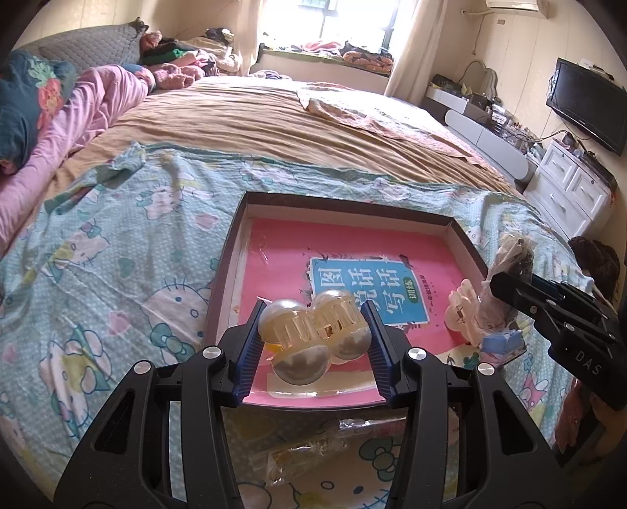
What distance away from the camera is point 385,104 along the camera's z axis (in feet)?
3.688

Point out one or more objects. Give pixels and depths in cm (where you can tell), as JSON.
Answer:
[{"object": "cartoon-cat bedspread", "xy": [118, 255], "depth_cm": 21.5}, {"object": "shallow dark-rimmed box", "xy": [345, 204], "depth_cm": 29.7}, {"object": "small plastic packet", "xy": [314, 450], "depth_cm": 11.1}, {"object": "blue label", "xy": [365, 294]}]

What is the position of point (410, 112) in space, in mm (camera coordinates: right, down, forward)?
(576, -812, 1171)

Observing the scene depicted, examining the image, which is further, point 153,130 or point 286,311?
point 153,130

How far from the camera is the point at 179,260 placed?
22.3 centimetres

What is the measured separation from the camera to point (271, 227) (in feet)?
0.937

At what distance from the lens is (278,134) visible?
525 millimetres

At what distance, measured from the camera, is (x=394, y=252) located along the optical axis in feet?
0.960

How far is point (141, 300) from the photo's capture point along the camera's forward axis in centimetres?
18.5

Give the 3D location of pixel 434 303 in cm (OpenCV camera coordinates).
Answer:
(13.5, 6.0, 24.1)

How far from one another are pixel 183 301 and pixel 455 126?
7.912 ft

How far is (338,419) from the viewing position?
0.126 meters

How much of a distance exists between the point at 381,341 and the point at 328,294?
1.22 inches

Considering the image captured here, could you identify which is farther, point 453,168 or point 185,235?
point 453,168

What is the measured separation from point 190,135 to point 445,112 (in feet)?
7.858

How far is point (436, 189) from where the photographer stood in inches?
17.76

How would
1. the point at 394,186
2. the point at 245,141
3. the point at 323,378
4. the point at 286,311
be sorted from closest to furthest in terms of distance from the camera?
the point at 286,311
the point at 323,378
the point at 394,186
the point at 245,141

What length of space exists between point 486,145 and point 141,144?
2093mm
